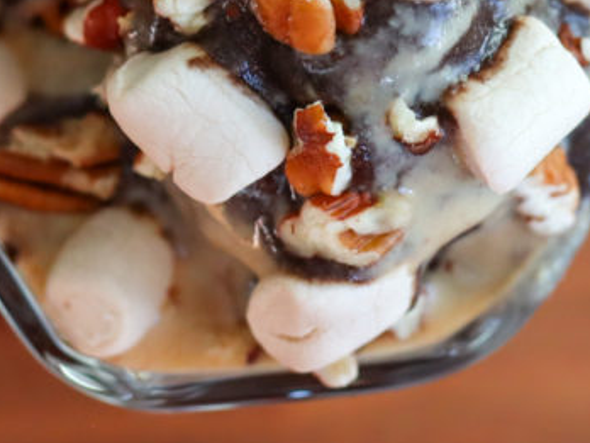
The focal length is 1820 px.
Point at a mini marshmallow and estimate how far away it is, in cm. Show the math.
Location: (195, 121)
Edges: (117, 70), (268, 170)
Size in pixels = √((268 − 117)² + (170 − 70)²) = 181 px
Actual size ≈ 1.8 cm
Depth = focal length × actual size / size in pixels = 1820 × 1.8 / 181 = 18.1 cm
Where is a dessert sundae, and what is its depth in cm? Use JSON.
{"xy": [280, 16], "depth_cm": 17.9}
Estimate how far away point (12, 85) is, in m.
0.207
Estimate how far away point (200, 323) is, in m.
0.209
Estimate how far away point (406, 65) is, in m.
0.182
